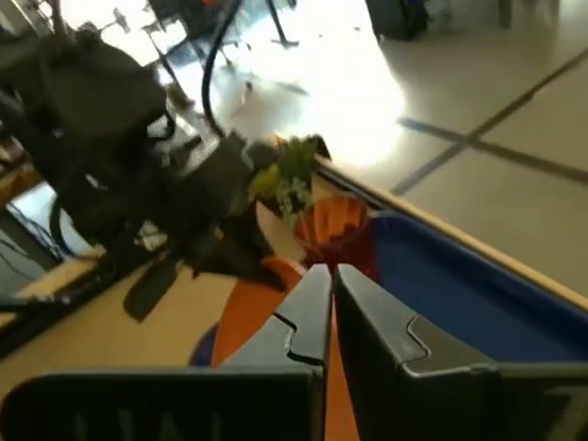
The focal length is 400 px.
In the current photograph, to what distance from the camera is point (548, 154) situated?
187.7cm

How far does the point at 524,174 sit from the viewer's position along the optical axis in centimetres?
183.7

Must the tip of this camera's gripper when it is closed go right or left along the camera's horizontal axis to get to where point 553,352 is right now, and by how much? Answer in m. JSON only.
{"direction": "right", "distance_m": 0.253}

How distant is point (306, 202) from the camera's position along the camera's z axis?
642 mm

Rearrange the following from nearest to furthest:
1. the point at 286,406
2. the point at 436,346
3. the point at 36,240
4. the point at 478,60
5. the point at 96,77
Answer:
the point at 286,406, the point at 436,346, the point at 96,77, the point at 36,240, the point at 478,60

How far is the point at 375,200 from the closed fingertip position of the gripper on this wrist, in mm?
566

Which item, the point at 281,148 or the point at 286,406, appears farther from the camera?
the point at 281,148

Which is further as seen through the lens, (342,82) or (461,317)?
(342,82)

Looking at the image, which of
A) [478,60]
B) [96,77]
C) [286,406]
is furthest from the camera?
[478,60]

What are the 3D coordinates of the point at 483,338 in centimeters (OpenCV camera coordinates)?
(21.0, 13.1, 43.1)

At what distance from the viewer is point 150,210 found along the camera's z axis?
314 mm

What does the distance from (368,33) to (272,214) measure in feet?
12.333

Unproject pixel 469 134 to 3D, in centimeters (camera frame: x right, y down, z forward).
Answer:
(98.8, -48.5, 219.2)

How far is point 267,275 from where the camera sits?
1.157ft

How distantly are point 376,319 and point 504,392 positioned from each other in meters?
0.038

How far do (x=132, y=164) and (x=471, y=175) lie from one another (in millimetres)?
1945

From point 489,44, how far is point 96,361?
3259 mm

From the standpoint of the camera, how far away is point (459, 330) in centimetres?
44.9

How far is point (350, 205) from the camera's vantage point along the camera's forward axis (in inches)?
19.91

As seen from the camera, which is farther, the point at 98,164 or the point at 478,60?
the point at 478,60

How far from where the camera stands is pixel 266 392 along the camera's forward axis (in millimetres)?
34

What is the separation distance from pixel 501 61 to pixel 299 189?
2.661m

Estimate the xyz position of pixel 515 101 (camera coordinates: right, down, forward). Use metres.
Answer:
(1.297, -0.700, 2.274)

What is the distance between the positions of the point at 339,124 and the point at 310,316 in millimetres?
2811

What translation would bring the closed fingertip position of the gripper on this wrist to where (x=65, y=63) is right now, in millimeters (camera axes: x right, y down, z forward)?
(-155, -117, 139)

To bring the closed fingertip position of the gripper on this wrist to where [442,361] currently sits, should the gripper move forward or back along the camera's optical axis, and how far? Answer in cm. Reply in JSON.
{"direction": "back", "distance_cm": 5.0}

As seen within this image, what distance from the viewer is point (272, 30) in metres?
4.652
